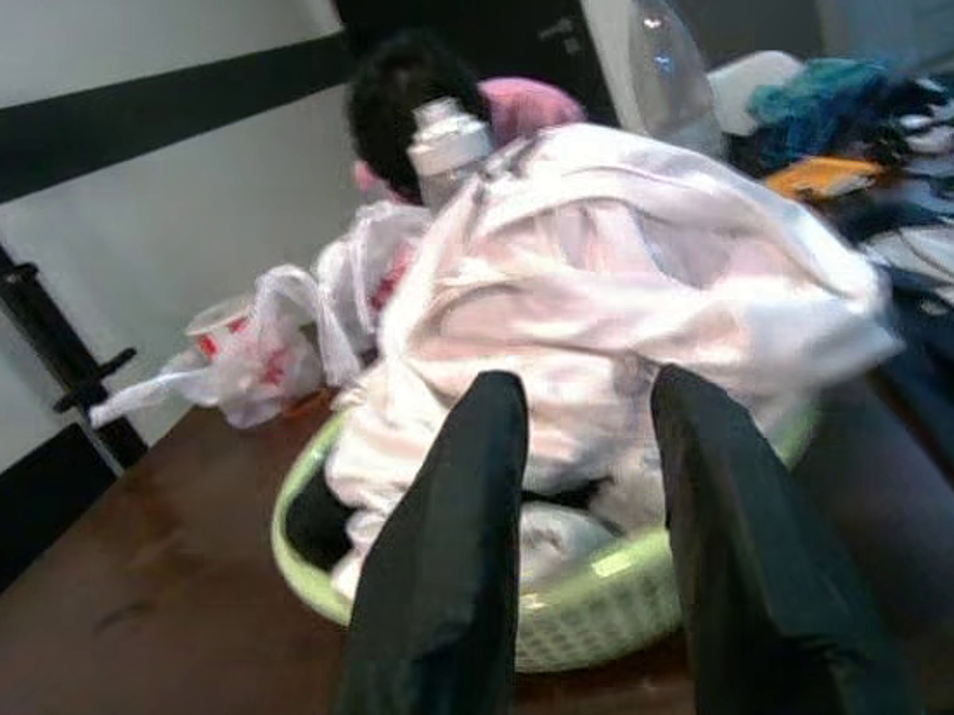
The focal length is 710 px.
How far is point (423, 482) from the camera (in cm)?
7.7
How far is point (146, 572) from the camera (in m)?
0.57
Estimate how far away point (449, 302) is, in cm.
34.8
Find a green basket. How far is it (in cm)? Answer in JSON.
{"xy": [612, 606], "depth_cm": 26.1}
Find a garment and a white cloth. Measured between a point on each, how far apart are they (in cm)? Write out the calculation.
Garment: at (523, 104), depth ≈ 109.6 cm
White cloth: at (608, 257), depth ≈ 32.4 cm
Difference across the image ≈ 28.6 cm
Depth difference = 109.6 - 32.4 = 77.2 cm
Straight-line distance = √(difference across the image² + depth difference²) = √(28.6² + 77.2²) = 82.3 cm
